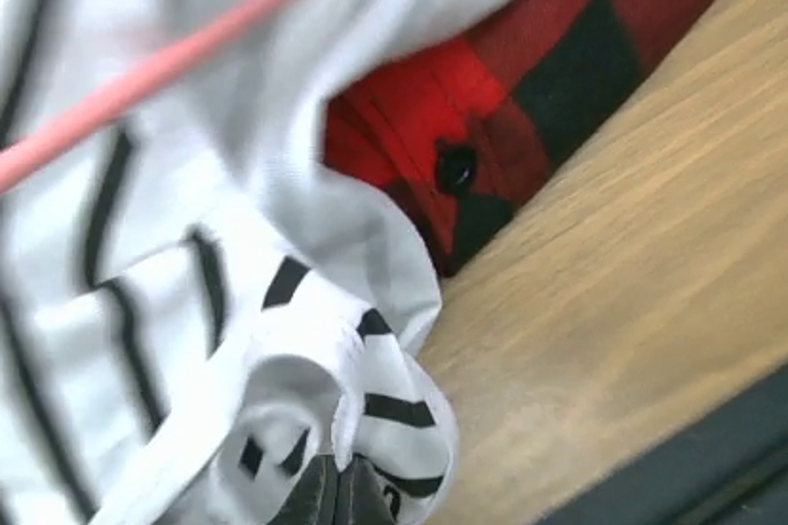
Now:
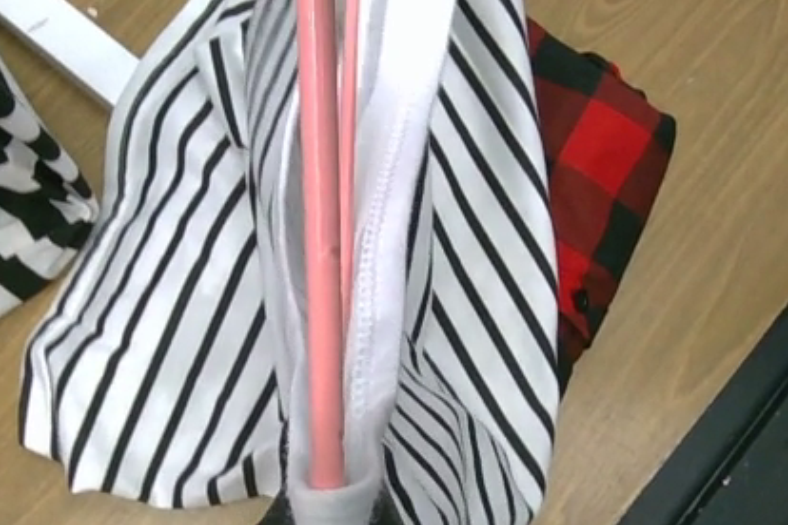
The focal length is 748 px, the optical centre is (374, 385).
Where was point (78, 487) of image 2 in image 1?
out of view
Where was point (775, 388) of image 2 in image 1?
[764, 464]
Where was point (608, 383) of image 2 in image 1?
[468, 354]
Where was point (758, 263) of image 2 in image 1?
out of view
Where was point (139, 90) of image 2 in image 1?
out of view
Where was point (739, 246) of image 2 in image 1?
out of view
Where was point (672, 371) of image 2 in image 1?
[595, 373]
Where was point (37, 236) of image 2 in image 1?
out of view
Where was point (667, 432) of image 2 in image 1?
[542, 480]
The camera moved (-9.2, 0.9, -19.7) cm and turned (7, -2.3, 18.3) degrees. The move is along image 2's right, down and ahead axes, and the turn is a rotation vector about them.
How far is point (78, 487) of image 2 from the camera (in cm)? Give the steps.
Same point in image 1: out of view, so can't triangulate
Estimated depth ≈ 35.2 cm
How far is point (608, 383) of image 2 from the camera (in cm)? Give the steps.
Same point in image 1: (468, 354)
Lens distortion: small
Without the rotation = (468, 354) rotated by (-7, 2.3, -18.3) degrees = (498, 411)
Parallax in x = 498 - 608 = -110 px
Pixels from centre = 498 - 374 = 124 px
Depth = (focal length * move right - pixels from centre * move ahead) / parallax = (748 * (-9.2) - 124 * (-19.7)) / (-110) = (-6881.6 - (-2442.8)) / (-110) = -4438.8 / (-110) = 40.4 cm
